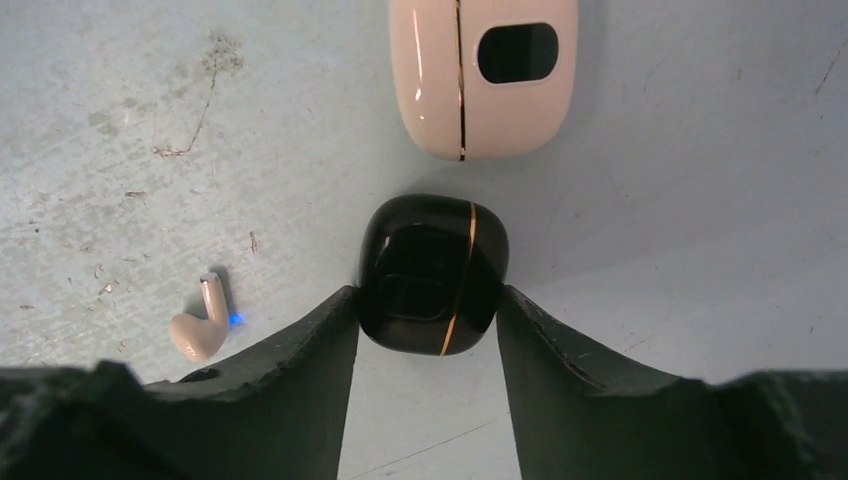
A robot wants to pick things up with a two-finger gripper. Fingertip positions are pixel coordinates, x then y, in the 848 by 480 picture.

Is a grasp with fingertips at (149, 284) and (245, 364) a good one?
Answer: Yes

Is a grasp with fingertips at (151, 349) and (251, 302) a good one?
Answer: No

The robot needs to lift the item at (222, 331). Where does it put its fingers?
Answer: [[164, 293], [236, 354]]

